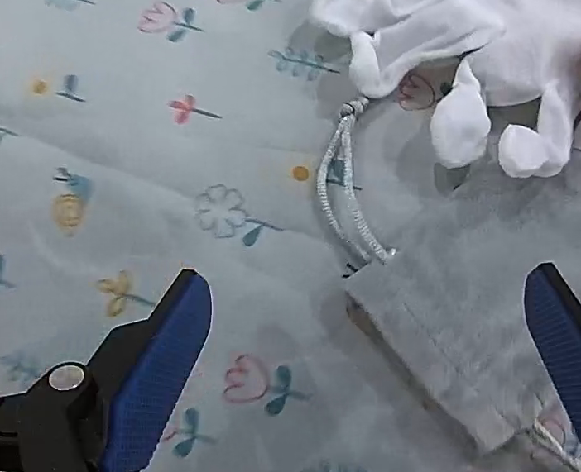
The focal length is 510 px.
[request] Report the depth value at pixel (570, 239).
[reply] Roughly 157 millimeters from the viewpoint.
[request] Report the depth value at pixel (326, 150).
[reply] Roughly 161 millimeters from the viewpoint.
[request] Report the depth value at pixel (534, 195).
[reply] Roughly 159 millimeters from the viewpoint.
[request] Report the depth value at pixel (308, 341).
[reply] Roughly 148 millimeters from the viewpoint.
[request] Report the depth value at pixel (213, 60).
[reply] Roughly 166 millimeters from the viewpoint.
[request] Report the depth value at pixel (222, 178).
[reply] Roughly 157 millimeters from the viewpoint.
